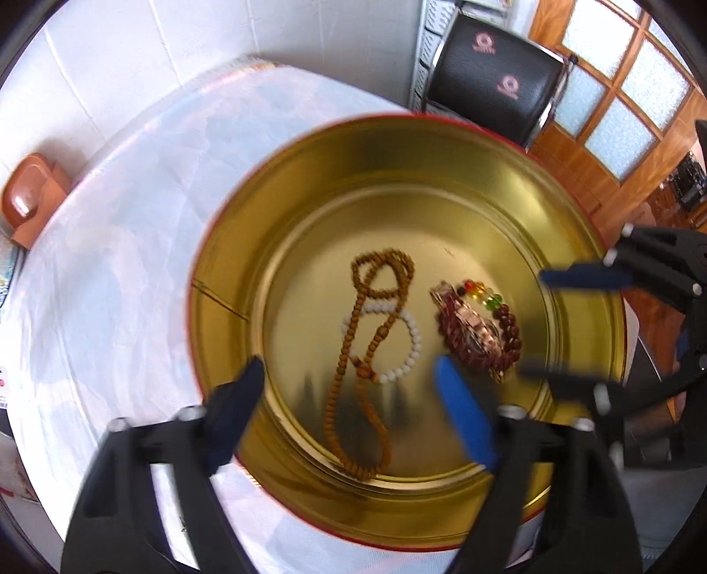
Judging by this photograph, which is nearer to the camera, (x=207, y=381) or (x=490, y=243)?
(x=207, y=381)

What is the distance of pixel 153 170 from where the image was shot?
0.26 m

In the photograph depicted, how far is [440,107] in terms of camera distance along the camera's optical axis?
663mm

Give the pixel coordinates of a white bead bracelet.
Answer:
(414,350)

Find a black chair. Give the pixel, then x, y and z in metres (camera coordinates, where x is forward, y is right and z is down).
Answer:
(495, 79), at (0.488, 0.391, -0.569)

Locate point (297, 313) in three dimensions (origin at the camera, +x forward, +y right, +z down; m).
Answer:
(0.198, -0.039, 0.018)

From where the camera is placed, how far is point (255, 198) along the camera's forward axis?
0.15 metres

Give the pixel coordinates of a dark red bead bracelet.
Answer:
(512, 326)

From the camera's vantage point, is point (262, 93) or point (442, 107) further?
point (442, 107)

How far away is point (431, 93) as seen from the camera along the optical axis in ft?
2.12

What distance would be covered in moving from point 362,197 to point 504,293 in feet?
0.49

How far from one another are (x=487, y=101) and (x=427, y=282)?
706mm

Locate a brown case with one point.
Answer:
[31, 194]

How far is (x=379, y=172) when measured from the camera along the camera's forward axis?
0.22 meters

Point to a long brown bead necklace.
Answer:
(375, 309)

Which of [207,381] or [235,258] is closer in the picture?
[207,381]

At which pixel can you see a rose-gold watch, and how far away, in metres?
(473, 326), 0.182 metres

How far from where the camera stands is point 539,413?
0.537 feet

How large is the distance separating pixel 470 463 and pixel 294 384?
0.471 feet

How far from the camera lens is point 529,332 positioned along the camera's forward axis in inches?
7.46

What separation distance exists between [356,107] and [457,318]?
0.28 m

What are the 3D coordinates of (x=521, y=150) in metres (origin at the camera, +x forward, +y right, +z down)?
(0.156, 0.129, -0.106)

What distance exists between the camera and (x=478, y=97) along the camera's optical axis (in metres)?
0.56
